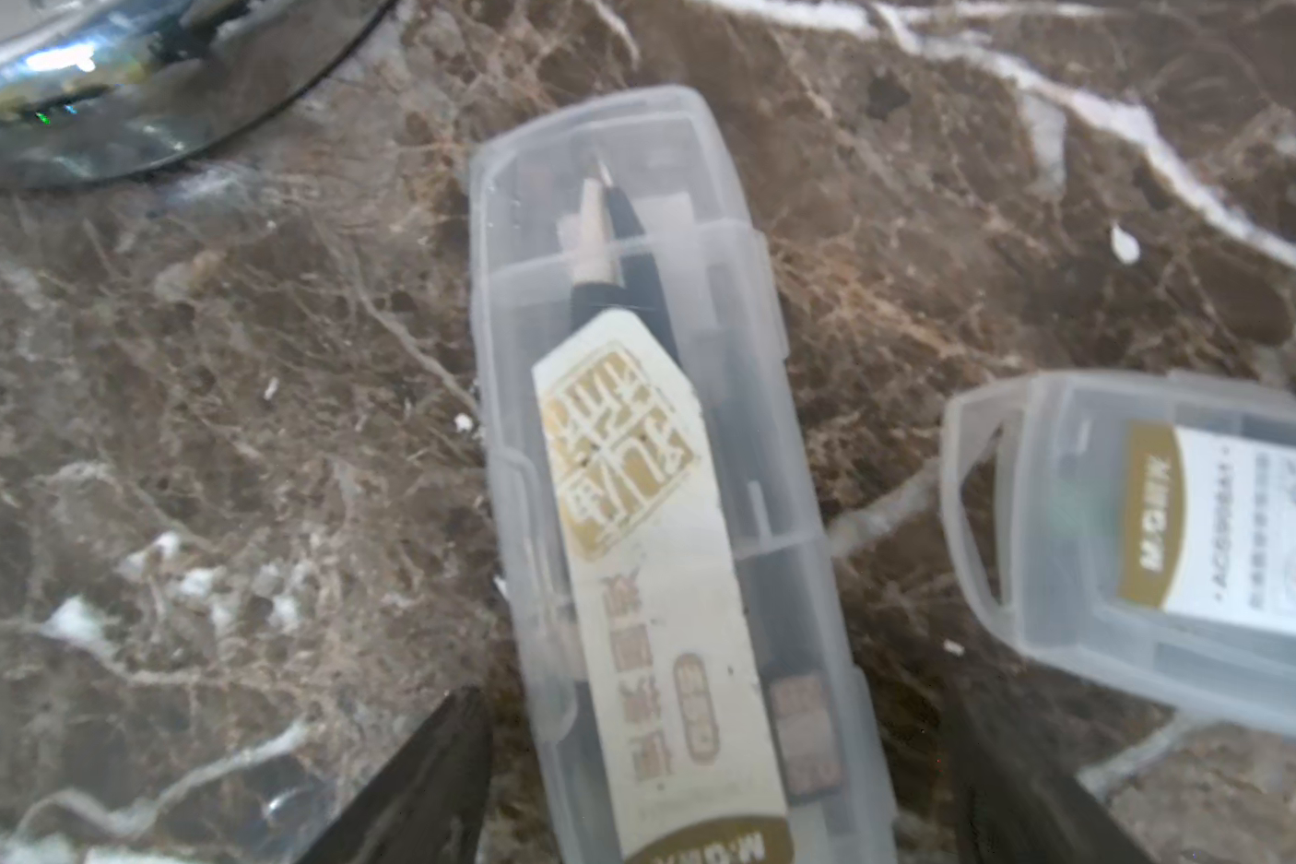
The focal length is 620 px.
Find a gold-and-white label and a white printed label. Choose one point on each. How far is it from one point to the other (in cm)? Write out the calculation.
Gold-and-white label: at (660, 490), depth ≈ 8.7 cm
White printed label: at (1273, 548), depth ≈ 8.7 cm
Difference across the image ≈ 8.7 cm
Depth difference = 8.7 - 8.7 = 0.0 cm
Straight-line distance = √(difference across the image² + depth difference²) = √(8.7² + 0.0²) = 8.7 cm
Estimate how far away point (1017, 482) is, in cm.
9.2
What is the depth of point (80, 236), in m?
0.107
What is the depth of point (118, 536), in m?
0.101
